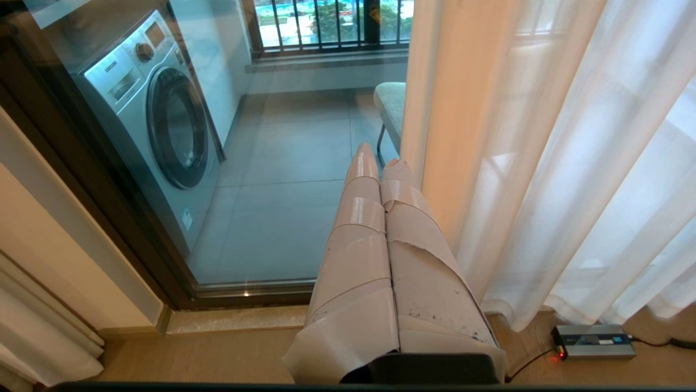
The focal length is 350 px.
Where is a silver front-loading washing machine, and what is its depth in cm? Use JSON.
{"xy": [136, 85], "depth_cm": 74.8}
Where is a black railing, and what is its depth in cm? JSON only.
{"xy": [296, 28], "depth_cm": 66.4}
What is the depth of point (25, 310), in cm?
98.7
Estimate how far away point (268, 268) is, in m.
1.246
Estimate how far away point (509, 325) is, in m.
1.268
